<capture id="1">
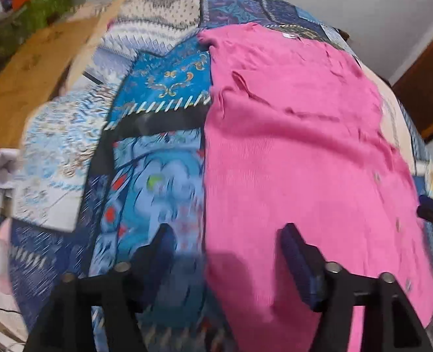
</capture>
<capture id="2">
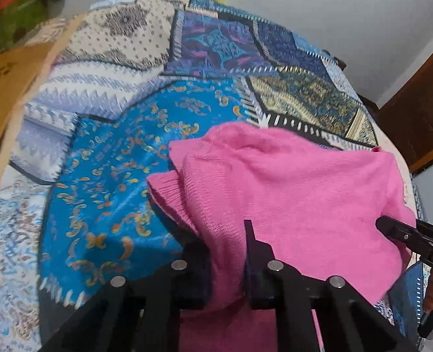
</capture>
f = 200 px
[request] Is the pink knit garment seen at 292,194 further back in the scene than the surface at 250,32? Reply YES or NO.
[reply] NO
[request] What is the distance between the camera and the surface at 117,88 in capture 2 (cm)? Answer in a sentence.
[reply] I'd estimate 27.5 centimetres.
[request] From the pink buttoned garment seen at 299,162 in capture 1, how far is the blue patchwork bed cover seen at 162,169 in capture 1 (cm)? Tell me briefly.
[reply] ~10.6 centimetres
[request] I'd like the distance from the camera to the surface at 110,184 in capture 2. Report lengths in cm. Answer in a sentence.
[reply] It's roughly 15.8 centimetres from the lens.
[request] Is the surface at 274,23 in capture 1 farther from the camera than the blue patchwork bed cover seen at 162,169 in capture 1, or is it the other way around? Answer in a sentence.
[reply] The farther one is the surface at 274,23 in capture 1.
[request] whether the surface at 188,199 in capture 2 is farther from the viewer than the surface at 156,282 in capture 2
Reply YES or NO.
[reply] YES
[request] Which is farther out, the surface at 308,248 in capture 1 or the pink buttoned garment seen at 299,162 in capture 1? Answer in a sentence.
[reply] The pink buttoned garment seen at 299,162 in capture 1 sits farther back.
